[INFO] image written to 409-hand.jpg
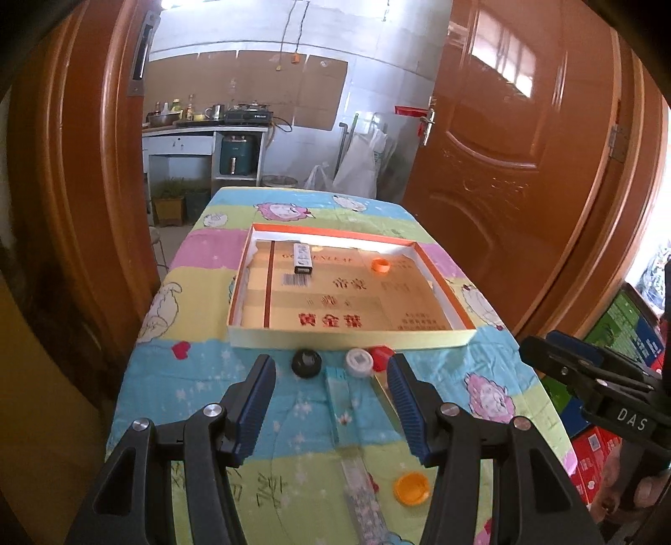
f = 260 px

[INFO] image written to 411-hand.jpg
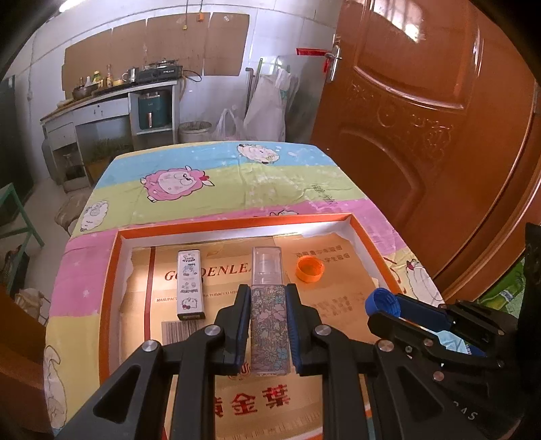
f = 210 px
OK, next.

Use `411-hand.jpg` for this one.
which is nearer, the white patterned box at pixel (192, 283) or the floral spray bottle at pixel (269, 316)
floral spray bottle

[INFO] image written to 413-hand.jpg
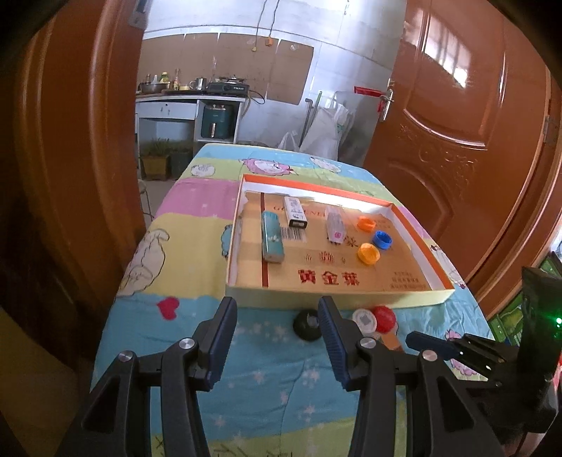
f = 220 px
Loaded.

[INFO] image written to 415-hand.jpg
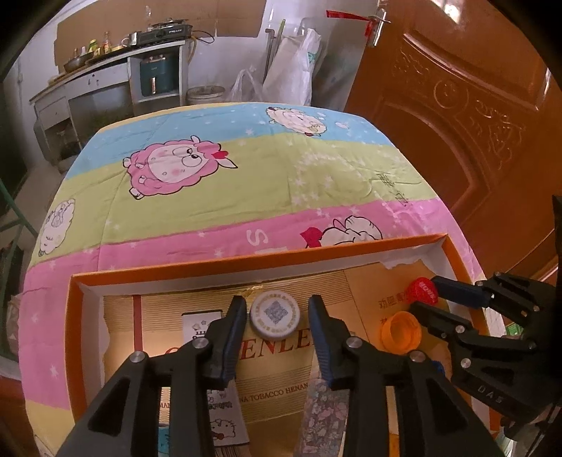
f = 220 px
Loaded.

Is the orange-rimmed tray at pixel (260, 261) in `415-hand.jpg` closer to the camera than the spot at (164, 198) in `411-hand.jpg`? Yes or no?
Yes

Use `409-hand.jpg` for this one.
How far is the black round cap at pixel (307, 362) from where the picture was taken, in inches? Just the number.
9.7

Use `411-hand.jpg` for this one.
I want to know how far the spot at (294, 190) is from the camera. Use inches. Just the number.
13.9

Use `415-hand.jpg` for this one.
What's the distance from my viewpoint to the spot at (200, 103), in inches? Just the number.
46.3

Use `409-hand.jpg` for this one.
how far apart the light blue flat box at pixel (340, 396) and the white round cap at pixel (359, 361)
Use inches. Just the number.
1.8

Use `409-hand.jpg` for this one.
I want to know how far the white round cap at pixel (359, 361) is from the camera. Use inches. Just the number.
10.1

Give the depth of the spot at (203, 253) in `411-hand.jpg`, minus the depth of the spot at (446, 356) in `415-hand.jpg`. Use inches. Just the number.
4.2

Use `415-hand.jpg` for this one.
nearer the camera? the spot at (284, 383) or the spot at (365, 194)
spot at (284, 383)

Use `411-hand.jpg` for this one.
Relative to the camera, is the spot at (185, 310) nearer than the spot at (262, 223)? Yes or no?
Yes

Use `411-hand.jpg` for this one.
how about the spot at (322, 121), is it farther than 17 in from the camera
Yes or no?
Yes

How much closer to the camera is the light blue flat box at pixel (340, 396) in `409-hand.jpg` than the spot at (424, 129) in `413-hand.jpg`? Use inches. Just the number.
15.9

